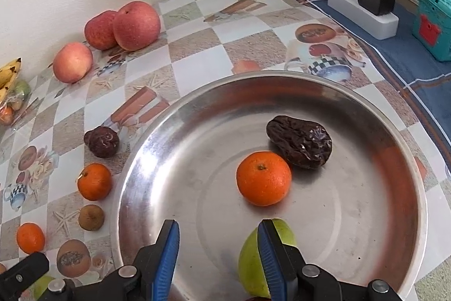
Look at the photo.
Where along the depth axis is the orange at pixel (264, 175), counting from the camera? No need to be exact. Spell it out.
One hundred fifty-six millimetres.

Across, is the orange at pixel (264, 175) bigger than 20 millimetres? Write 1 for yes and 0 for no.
1

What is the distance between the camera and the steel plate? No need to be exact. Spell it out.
One hundred fifty-seven millimetres.

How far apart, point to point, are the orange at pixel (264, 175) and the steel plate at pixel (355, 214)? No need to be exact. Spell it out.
Seventy-nine millimetres.

